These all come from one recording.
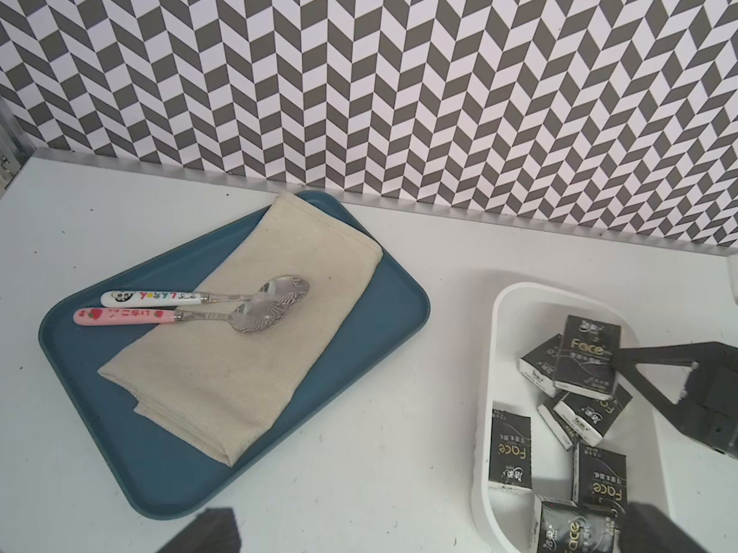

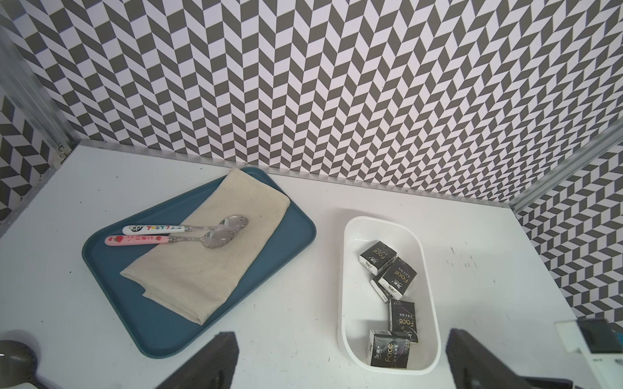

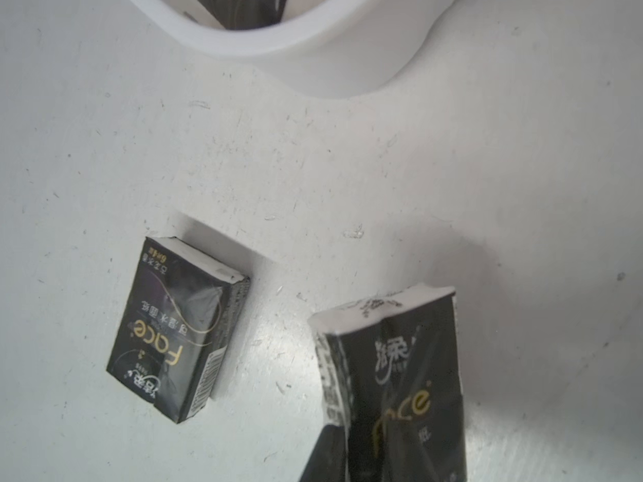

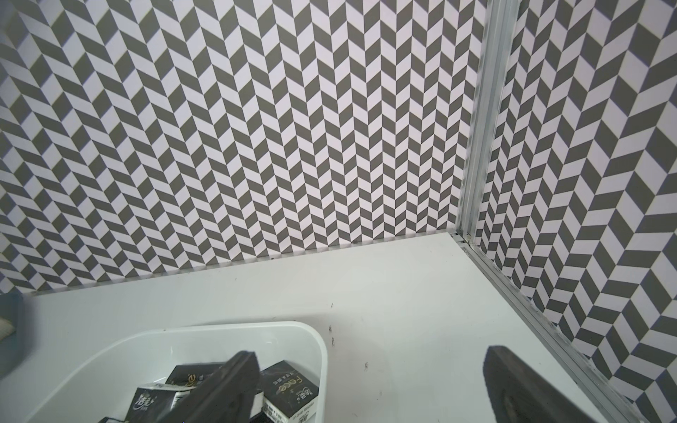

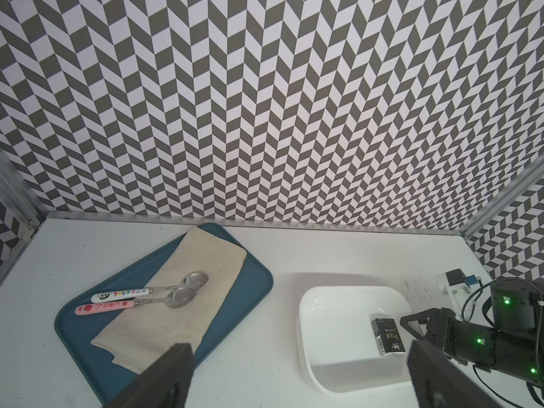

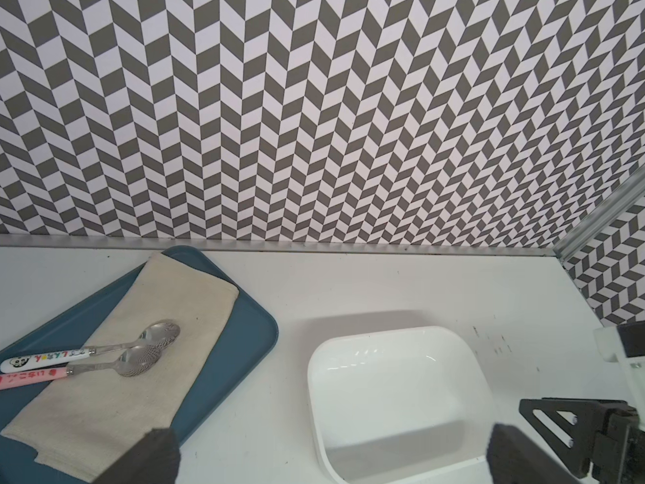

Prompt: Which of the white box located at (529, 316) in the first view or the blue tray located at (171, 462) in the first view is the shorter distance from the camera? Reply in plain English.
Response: The nearer to the camera, of the white box located at (529, 316) in the first view and the blue tray located at (171, 462) in the first view, is the blue tray.

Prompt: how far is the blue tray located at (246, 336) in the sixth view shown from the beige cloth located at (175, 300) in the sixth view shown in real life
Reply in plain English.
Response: The distance from the beige cloth located at (175, 300) in the sixth view shown to the blue tray located at (246, 336) in the sixth view shown is 11.1 cm.

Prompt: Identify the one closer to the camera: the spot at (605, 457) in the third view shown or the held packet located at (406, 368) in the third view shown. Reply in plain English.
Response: Out of the spot at (605, 457) in the third view shown and the held packet located at (406, 368) in the third view shown, closest to the camera is the held packet located at (406, 368) in the third view shown.

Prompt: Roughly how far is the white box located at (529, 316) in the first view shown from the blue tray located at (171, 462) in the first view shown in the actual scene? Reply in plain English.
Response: The direct distance between the white box located at (529, 316) in the first view shown and the blue tray located at (171, 462) in the first view shown works out to 37.9 cm.

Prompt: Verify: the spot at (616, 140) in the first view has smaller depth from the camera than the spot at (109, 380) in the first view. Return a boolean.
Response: False

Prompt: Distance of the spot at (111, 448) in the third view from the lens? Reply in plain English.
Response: The camera is separated from the spot at (111, 448) in the third view by 19.3 cm.

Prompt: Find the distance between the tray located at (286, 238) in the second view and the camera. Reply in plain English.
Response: Seen from the camera, the tray located at (286, 238) in the second view lies at a depth of 44.8 cm.

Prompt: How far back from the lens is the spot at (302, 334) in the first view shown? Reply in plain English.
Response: The photo places the spot at (302, 334) in the first view shown at a depth of 41.5 cm.

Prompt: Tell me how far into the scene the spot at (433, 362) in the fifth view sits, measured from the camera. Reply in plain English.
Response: Looking through the camera, the spot at (433, 362) in the fifth view is about 7.1 cm away.

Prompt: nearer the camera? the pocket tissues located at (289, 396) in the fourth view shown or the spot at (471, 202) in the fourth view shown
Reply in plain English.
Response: Of the pocket tissues located at (289, 396) in the fourth view shown and the spot at (471, 202) in the fourth view shown, the shallower in depth is the pocket tissues located at (289, 396) in the fourth view shown.

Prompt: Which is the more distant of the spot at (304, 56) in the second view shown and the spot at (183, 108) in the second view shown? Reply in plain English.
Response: Of the spot at (304, 56) in the second view shown and the spot at (183, 108) in the second view shown, the more remote from the camera is the spot at (183, 108) in the second view shown.

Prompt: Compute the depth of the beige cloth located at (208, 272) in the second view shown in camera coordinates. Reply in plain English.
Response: By my estimate, the beige cloth located at (208, 272) in the second view shown is 37.1 cm from the camera.

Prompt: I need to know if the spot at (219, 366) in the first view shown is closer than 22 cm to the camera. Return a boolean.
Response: False

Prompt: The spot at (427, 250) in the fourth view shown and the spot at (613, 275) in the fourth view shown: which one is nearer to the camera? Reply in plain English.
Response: Of the spot at (427, 250) in the fourth view shown and the spot at (613, 275) in the fourth view shown, the lower depth value goes to the spot at (613, 275) in the fourth view shown.

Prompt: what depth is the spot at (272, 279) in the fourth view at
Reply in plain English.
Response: The scene depth at the spot at (272, 279) in the fourth view is 39.2 cm.

